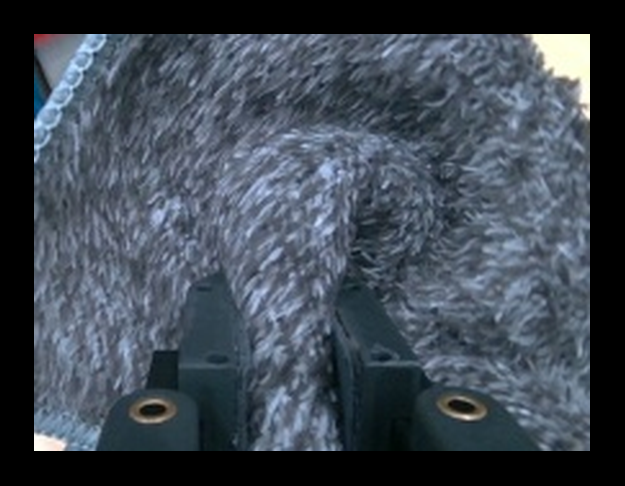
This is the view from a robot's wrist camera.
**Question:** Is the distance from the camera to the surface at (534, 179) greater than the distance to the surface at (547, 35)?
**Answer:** no

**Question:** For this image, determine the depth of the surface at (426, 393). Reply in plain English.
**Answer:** Roughly 7.2cm.

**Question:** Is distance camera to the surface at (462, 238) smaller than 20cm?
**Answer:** yes

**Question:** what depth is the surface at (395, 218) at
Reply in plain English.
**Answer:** 12.2cm or so.

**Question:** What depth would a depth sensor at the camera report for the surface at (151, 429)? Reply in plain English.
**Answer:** Somewhere near 6.0cm.

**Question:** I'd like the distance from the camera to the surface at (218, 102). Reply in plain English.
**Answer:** About 11.3cm from the camera.

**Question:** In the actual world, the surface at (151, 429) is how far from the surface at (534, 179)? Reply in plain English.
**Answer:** Somewhere around 10.5cm.

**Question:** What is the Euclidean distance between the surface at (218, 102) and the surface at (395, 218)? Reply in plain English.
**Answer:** Roughly 4.4cm.

